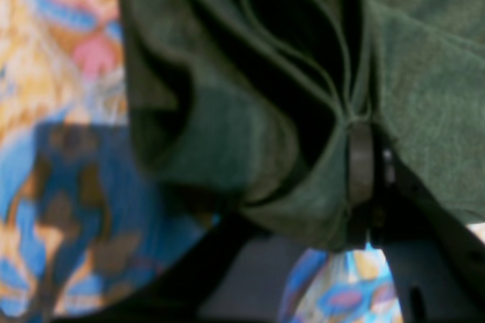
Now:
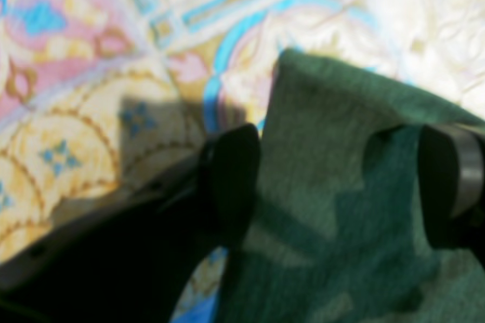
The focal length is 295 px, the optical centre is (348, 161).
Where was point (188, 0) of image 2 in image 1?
out of view
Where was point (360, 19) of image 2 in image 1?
out of view
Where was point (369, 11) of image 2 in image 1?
out of view
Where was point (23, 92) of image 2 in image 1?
out of view
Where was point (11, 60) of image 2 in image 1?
out of view
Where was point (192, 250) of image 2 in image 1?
on the gripper
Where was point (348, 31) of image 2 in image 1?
out of view
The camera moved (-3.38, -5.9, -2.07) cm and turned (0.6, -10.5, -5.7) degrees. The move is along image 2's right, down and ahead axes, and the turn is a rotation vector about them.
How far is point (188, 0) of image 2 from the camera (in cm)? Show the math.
Match in image 1: out of view, so can't triangulate
Depth by eye ≈ 10.9 cm
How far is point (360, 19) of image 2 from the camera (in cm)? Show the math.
Match in image 1: out of view, so can't triangulate
Depth by eye ≈ 12.3 cm
